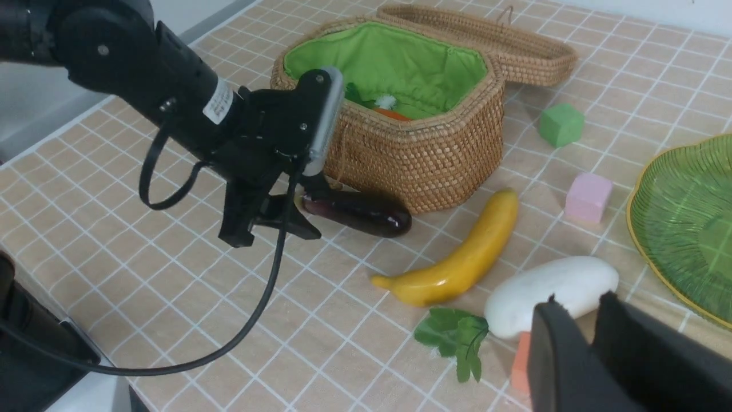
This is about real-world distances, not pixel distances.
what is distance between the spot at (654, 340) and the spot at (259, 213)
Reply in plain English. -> Roughly 35.9 centimetres.
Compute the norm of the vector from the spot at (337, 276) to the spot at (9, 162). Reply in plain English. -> 61.1 centimetres or so.
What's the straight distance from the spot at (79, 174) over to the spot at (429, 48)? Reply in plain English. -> Roughly 53.4 centimetres.
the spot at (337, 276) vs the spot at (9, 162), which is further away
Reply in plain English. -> The spot at (9, 162) is farther.
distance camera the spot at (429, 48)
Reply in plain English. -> Roughly 61.3 centimetres from the viewpoint.
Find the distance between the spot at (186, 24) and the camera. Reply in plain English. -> Close to 105.0 centimetres.
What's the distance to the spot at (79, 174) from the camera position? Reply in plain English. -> Somewhere near 75.9 centimetres.
